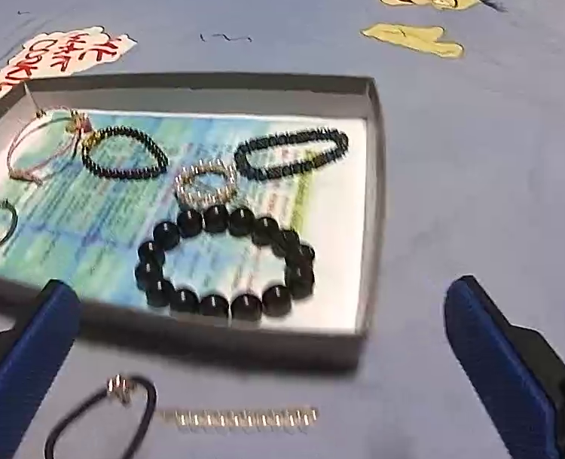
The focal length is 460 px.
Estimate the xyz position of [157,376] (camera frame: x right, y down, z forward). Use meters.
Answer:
(-0.055, 0.068, 0.199)

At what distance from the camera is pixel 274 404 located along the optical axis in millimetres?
188

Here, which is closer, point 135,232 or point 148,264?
point 148,264

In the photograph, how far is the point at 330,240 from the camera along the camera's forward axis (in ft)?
0.816

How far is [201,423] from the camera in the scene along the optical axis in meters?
0.183

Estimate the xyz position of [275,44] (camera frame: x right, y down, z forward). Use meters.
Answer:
(-0.006, -0.173, 0.412)

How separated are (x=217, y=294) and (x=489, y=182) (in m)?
0.180

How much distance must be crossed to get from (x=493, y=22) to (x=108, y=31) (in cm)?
43.5

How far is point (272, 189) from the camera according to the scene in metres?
0.280

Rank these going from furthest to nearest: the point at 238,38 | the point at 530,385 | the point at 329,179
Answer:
the point at 238,38 → the point at 329,179 → the point at 530,385

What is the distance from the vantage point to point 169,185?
0.288m

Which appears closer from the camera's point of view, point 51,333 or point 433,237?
point 51,333

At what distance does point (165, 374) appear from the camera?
19.9 centimetres

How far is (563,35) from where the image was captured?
420 millimetres

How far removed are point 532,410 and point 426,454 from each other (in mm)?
113

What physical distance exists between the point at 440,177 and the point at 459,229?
0.044 m

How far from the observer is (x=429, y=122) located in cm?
31.8
